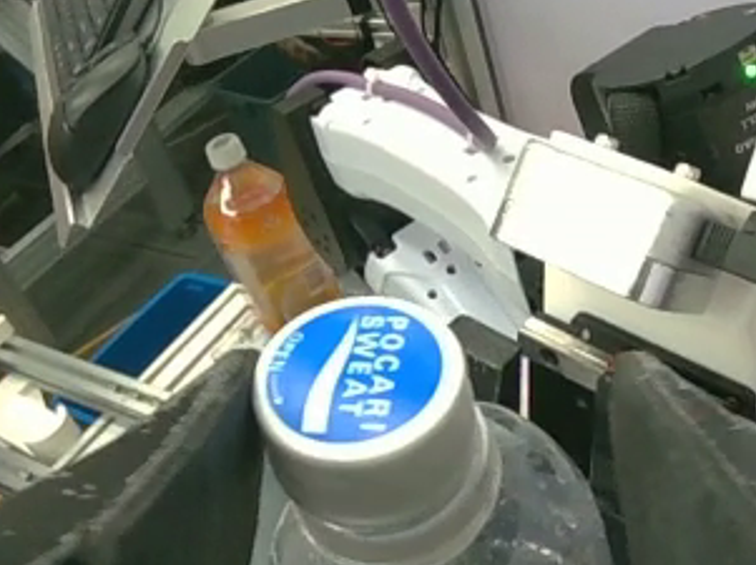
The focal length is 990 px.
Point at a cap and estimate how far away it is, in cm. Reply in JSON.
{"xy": [385, 460], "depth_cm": 12.5}
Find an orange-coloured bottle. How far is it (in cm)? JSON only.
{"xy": [252, 222], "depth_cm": 84.3}
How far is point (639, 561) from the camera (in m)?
0.129
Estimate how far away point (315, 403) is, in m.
0.131
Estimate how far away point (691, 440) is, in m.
0.101
